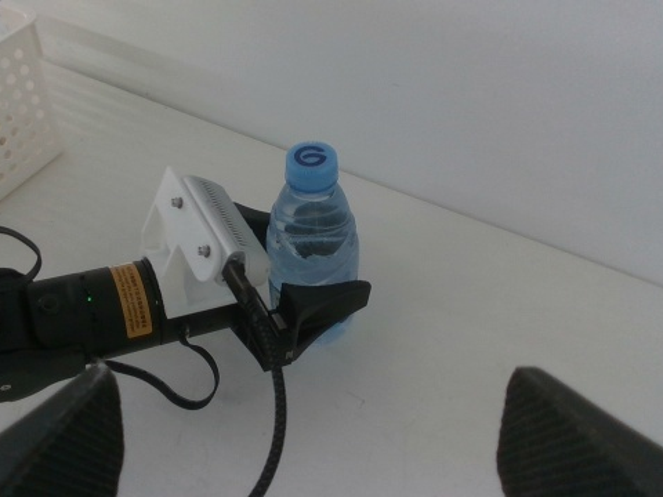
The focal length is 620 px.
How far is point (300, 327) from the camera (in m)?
0.382
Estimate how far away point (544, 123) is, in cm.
49.4
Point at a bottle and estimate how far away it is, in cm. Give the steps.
Location: (312, 249)
Endpoints: (305, 142), (315, 284)
Size in the image = √((315 - 305)² + (284 - 142)²) = 142 px
Physical size ≈ 9.1 cm
Depth = focal length · physical size / size in the image = 620 · 9.1 / 142 = 39.7 cm
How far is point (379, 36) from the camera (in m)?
0.525
